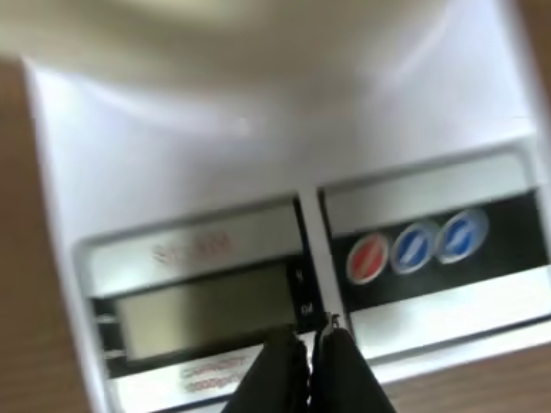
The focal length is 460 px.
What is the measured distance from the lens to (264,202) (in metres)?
0.142

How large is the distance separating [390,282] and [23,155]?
5.28 inches

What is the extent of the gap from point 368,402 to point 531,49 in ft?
0.499

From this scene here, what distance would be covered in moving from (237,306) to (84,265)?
4.7cm

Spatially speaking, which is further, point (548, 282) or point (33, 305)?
point (33, 305)

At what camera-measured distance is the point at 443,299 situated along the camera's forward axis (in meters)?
0.139

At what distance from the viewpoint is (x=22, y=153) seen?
0.170m

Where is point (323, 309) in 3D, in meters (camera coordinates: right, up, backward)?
(0.015, -0.031, -0.141)

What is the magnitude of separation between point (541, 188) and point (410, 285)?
0.166 feet

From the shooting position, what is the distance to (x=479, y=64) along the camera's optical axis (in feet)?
0.457

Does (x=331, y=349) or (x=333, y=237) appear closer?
(x=331, y=349)

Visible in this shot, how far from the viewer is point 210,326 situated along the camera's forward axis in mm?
142

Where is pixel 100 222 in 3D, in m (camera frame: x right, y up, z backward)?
(-0.052, -0.005, -0.144)

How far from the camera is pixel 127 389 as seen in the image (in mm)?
144

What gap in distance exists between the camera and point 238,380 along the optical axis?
0.143 metres

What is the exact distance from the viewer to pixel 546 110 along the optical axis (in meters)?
0.158

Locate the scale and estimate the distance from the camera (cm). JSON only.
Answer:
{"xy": [452, 123], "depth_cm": 13.9}

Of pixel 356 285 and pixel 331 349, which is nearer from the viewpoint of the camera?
pixel 331 349
